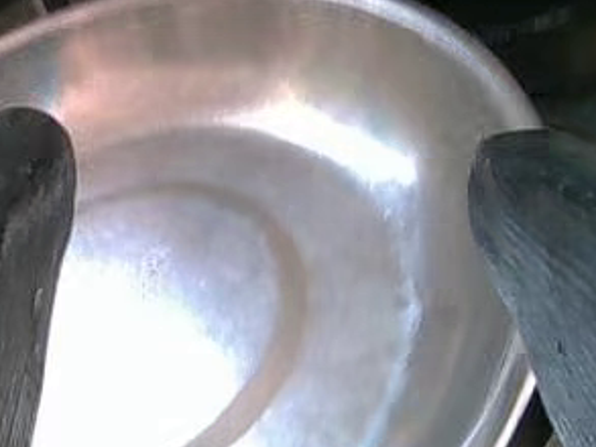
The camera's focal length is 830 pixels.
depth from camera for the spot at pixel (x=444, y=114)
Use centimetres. 18.0
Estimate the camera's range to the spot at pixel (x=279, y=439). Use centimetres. 16.3
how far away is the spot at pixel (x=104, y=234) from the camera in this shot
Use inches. 8.3
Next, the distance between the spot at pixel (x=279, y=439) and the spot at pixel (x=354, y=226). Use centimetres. 5.2
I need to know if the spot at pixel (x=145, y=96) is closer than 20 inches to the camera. yes
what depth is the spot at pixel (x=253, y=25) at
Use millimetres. 211
